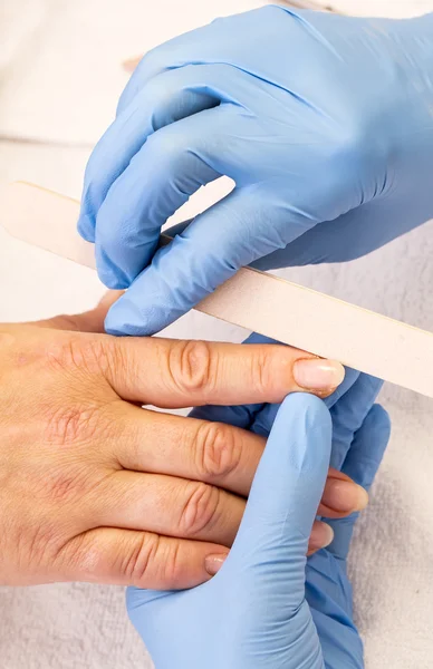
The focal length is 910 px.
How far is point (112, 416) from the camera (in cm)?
27.1
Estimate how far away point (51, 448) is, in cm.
26.5
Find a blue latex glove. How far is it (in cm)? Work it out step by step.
Pixel: (275, 556)
Edge pixels: (219, 668), (368, 380)
Size in pixels = √((368 − 219)² + (668 − 380)²) = 324 px
Actual size ≈ 9.0 cm
Depth = focal length × actual size ÷ size in pixels = 910 × 9.0 ÷ 324 = 25.3 cm
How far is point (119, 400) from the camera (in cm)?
27.6
